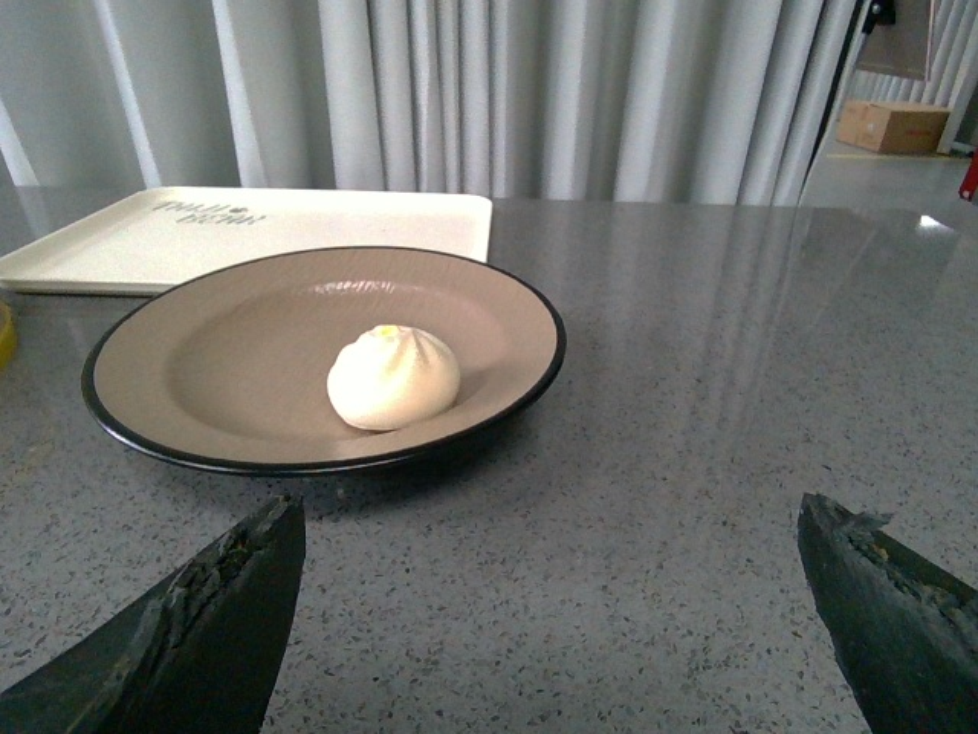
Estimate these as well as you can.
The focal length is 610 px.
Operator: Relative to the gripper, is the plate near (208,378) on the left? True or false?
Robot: True
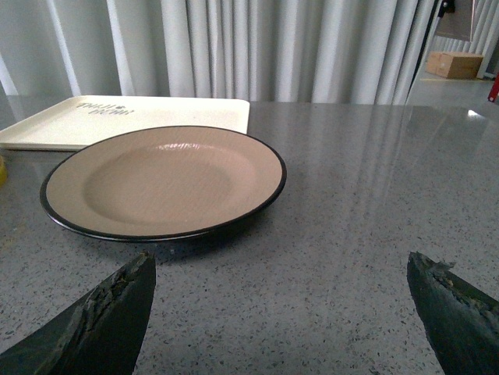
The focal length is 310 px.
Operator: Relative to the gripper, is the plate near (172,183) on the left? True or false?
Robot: True
